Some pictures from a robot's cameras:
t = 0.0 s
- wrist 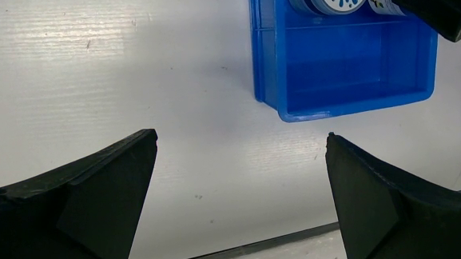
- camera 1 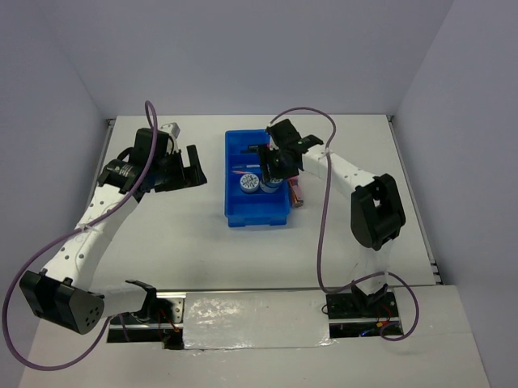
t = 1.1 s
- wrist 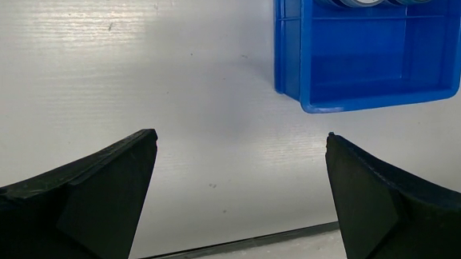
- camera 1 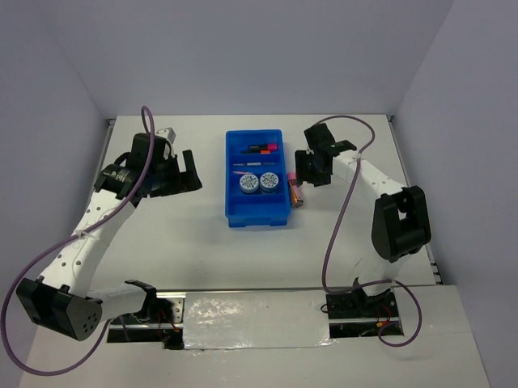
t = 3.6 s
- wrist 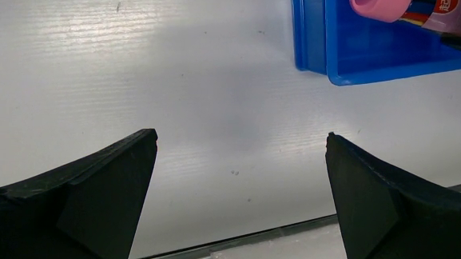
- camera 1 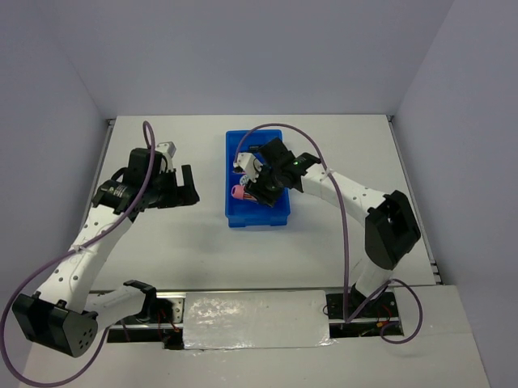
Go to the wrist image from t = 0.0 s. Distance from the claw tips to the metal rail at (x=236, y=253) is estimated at 12.8 inches.
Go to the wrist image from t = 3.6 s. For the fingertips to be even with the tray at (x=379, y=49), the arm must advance 8.1 inches.
